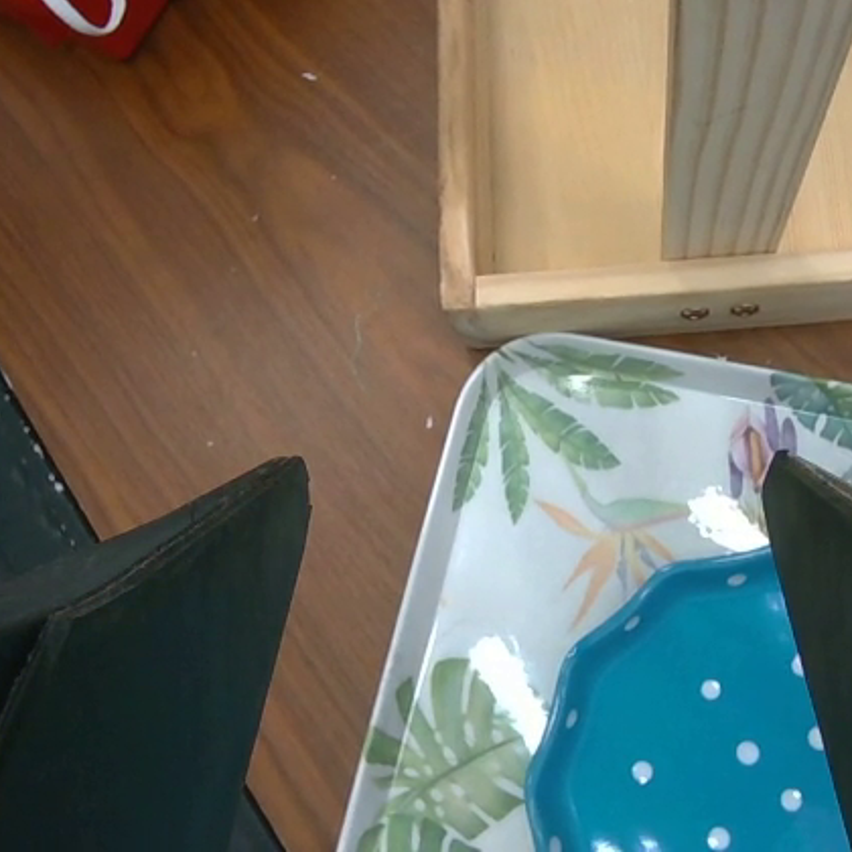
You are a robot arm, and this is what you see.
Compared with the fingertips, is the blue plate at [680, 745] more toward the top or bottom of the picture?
The blue plate at [680, 745] is closer to the bottom edge than the fingertips.

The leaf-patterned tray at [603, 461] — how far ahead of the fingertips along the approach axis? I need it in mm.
Around 120 mm forward.

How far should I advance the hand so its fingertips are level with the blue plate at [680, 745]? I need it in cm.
Still 0.7 cm.

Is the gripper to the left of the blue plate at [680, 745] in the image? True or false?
True

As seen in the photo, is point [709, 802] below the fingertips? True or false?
True.

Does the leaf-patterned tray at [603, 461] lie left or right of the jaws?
Easy: right.

